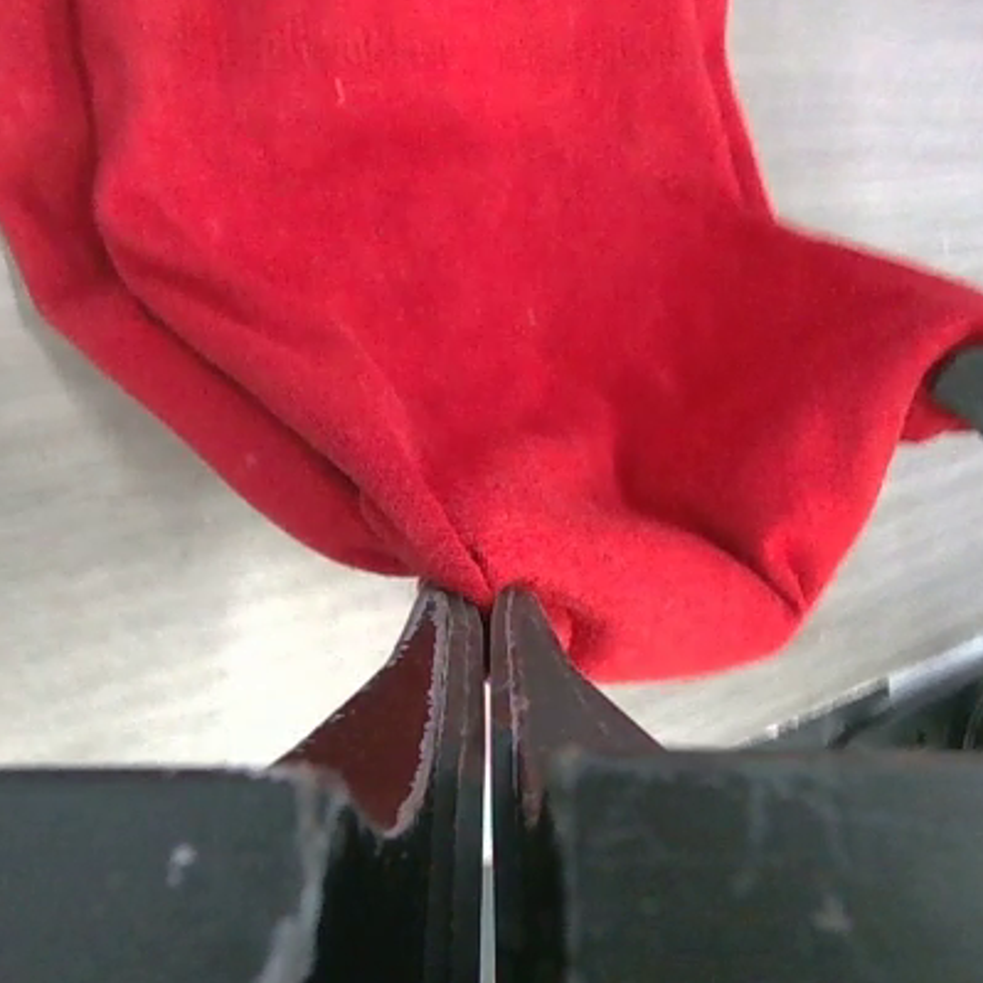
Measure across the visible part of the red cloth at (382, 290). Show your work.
Physical size ≈ 21.5 cm
Edge pixels: (30, 290), (976, 290)
Size in the image = 976 - 30 = 946 px
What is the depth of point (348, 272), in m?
0.247
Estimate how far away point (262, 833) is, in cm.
3.3
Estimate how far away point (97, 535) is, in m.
0.236
